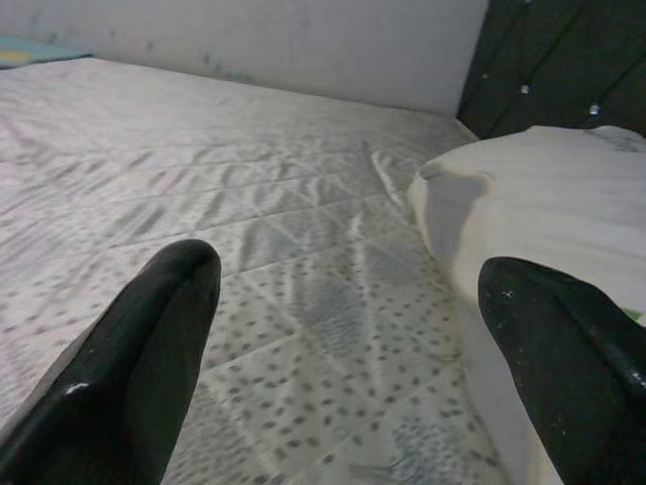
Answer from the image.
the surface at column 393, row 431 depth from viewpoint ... 29.3 centimetres
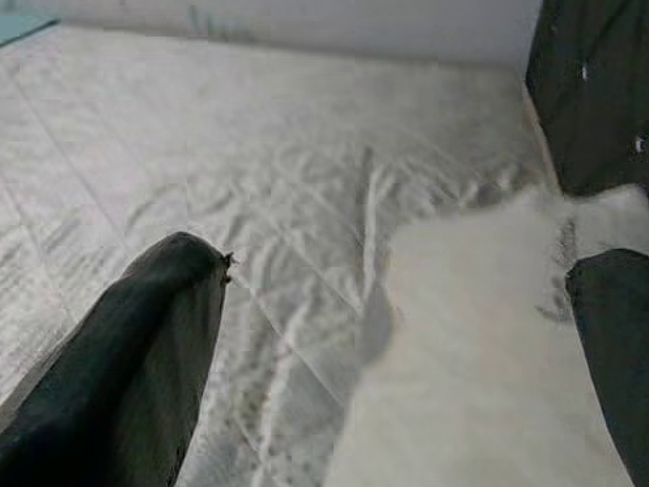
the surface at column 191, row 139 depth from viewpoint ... 96.7 centimetres
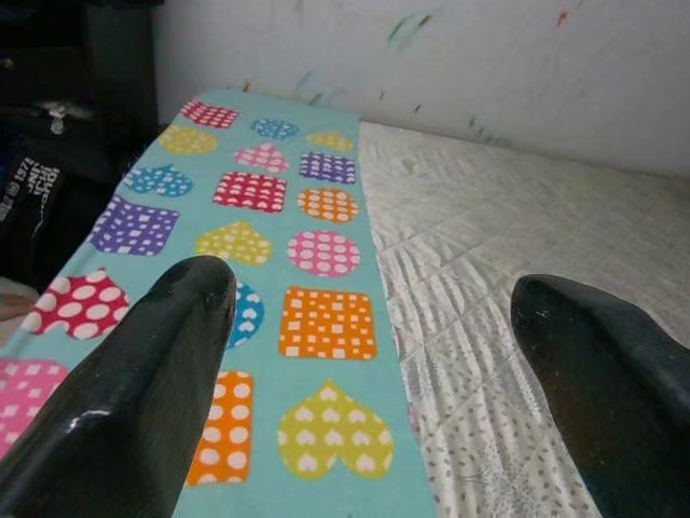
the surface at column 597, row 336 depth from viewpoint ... 7.1 centimetres
